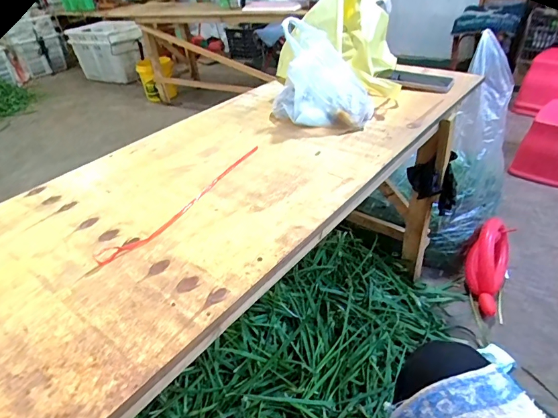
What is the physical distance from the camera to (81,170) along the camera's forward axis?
685mm

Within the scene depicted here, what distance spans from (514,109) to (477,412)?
6.298 feet

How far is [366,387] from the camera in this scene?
0.886 m

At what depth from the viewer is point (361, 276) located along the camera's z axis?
1087mm

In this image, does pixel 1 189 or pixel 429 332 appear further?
pixel 1 189

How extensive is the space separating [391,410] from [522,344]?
731 millimetres

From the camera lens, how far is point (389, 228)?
1184 millimetres

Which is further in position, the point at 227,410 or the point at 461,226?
the point at 461,226

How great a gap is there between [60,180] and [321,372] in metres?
0.673

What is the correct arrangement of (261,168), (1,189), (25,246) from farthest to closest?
(1,189) → (261,168) → (25,246)

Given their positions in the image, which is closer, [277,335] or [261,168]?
[261,168]

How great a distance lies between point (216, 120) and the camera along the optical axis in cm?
81.7

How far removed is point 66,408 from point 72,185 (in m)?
0.414

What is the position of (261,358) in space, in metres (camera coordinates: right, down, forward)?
(-0.037, 0.324, 0.840)

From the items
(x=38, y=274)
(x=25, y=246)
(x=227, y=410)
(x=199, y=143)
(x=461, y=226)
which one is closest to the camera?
(x=38, y=274)

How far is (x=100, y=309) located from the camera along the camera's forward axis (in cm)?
40.8

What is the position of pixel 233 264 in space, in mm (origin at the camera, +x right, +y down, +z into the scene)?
(-53, 65, 449)

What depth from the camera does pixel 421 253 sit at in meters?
1.150

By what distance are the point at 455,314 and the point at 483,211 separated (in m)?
0.320

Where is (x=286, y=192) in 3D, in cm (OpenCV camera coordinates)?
(1.0, -2.4, 56.6)

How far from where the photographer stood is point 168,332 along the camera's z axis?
0.378 metres

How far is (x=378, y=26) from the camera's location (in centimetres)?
92.6

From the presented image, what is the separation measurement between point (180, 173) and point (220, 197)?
0.118 metres
